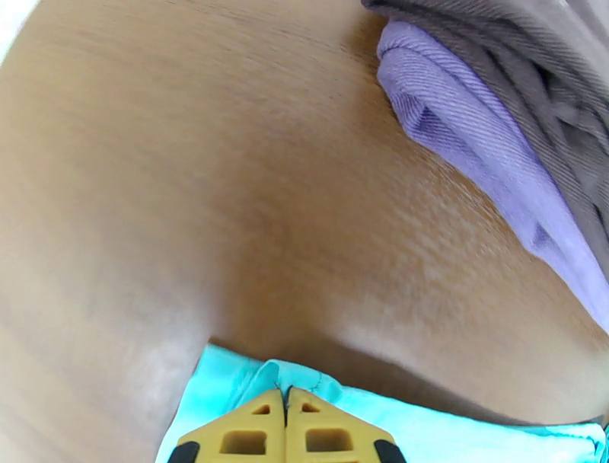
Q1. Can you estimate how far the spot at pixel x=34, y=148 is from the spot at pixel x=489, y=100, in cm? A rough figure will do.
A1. 16

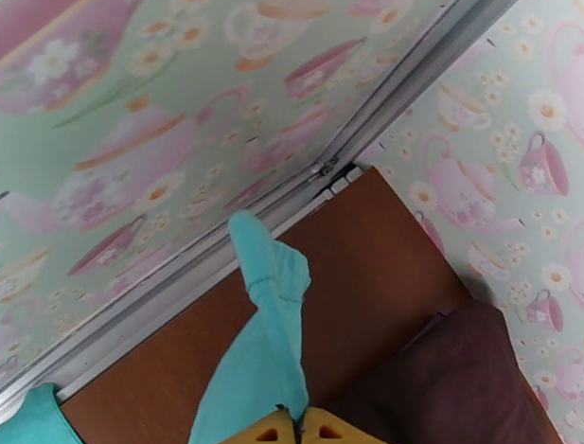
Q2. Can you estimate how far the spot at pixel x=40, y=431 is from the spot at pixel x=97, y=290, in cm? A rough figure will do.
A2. 15

